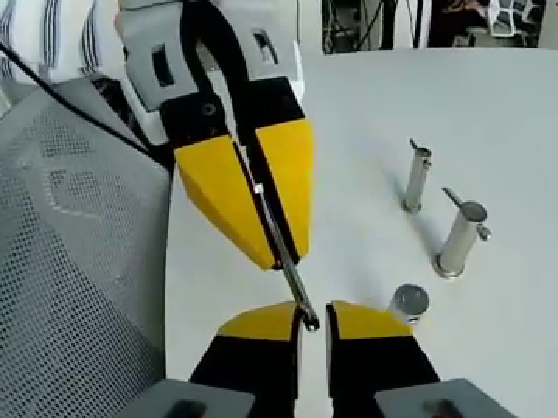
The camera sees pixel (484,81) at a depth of 46 centimetres.
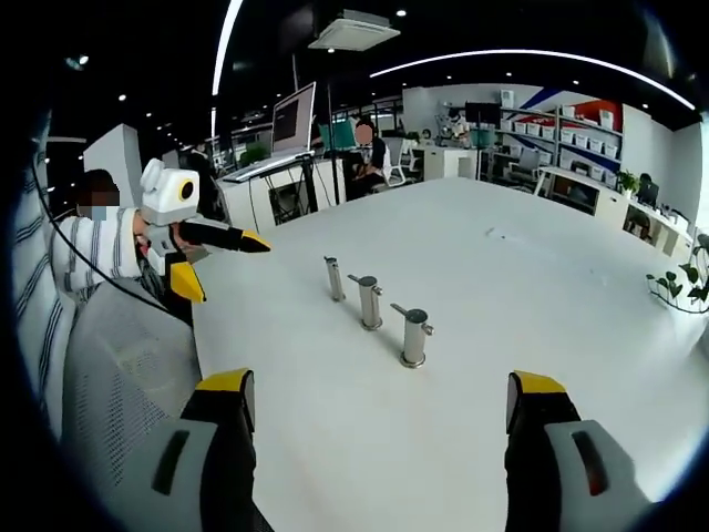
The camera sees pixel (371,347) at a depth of 25 centimetres.
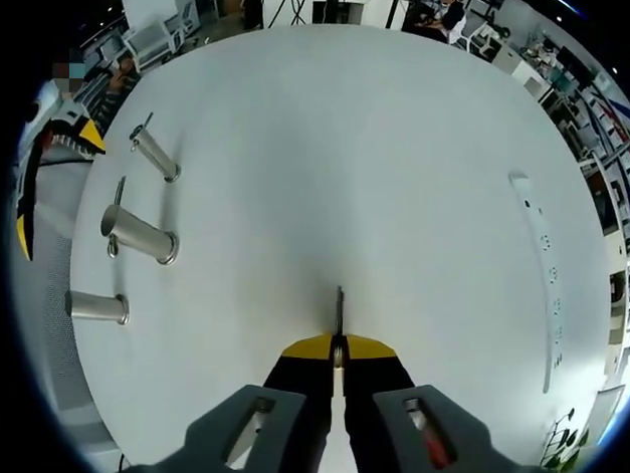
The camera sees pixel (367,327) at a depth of 13 centimetres.
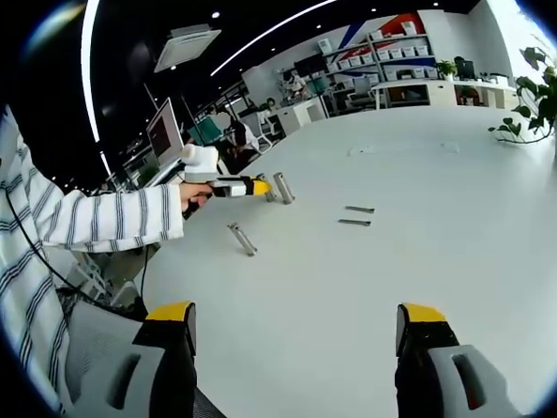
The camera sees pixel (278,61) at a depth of 472 centimetres.
